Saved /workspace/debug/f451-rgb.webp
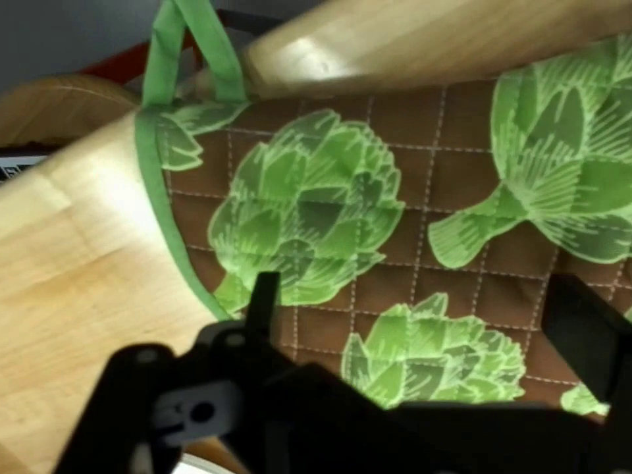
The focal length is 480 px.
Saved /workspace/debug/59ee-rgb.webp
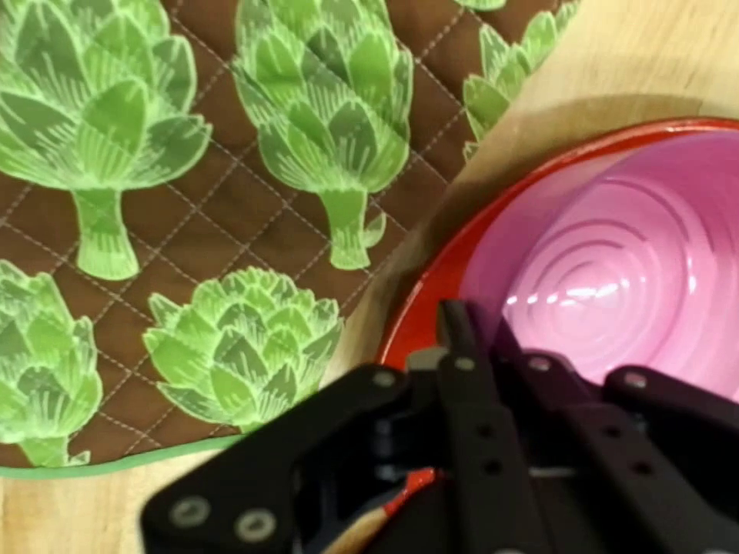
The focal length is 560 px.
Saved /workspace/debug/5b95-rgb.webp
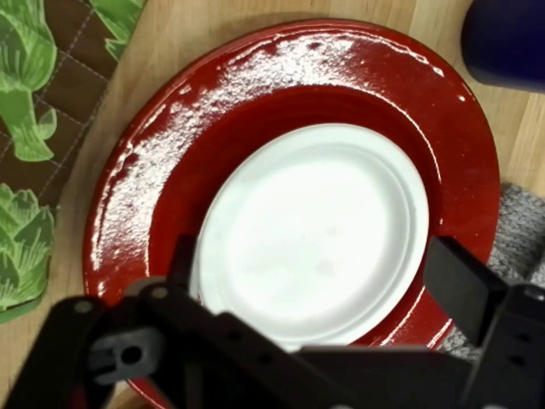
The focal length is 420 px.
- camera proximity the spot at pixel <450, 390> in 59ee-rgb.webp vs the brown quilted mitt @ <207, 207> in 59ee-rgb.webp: The spot at pixel <450, 390> in 59ee-rgb.webp.
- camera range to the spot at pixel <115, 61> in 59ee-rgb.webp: 7 inches.
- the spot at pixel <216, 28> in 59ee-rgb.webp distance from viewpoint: 7 inches.
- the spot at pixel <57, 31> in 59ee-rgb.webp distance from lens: 6 inches.
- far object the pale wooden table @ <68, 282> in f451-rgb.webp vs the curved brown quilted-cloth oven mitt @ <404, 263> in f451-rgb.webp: The pale wooden table.
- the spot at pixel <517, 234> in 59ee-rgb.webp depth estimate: 7 inches.
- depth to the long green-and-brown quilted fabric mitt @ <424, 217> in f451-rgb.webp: 6 inches.
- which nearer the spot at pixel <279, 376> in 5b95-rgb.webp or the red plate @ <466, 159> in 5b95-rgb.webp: The spot at pixel <279, 376> in 5b95-rgb.webp.
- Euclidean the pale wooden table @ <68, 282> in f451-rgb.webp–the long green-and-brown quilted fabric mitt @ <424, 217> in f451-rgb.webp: 7 inches.
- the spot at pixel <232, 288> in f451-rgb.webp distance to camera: 7 inches.
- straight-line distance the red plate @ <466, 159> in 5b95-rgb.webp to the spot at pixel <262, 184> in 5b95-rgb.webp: 5 inches.
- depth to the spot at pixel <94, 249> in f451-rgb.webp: 9 inches.
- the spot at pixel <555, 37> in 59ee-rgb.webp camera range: 7 inches.
